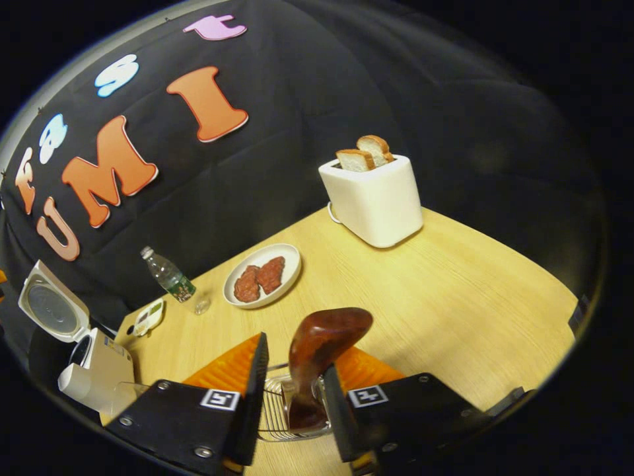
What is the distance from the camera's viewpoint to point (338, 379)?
0.081 meters

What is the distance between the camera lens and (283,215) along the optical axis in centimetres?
68.4

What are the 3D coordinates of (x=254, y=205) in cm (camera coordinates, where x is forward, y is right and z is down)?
(63.4, -19.4, -11.8)

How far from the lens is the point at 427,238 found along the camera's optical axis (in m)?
0.356

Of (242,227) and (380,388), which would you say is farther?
(242,227)

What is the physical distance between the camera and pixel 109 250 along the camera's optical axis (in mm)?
476

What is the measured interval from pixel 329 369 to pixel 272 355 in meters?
0.225

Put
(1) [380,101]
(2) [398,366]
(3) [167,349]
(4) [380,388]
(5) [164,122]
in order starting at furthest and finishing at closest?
1. (1) [380,101]
2. (5) [164,122]
3. (3) [167,349]
4. (2) [398,366]
5. (4) [380,388]

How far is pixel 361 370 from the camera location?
88mm

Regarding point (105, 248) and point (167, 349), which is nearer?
point (167, 349)

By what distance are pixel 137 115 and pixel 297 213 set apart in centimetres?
67.1

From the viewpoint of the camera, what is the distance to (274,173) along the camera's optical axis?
2.019 feet

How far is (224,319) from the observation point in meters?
0.384

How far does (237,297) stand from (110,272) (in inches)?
23.79

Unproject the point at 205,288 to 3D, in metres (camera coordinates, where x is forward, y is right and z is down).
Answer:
(0.537, -0.324, 0.169)

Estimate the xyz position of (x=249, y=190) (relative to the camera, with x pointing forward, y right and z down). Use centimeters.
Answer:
(60.8, -20.4, -16.9)

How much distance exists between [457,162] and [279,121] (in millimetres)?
595

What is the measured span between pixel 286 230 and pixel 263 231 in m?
0.088

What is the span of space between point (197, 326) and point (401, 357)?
431mm

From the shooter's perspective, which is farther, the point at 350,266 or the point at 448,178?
the point at 448,178

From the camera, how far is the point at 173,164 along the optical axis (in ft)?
1.575

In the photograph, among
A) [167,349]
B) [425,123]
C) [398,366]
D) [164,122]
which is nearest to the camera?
[398,366]

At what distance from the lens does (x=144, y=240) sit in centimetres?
52.9
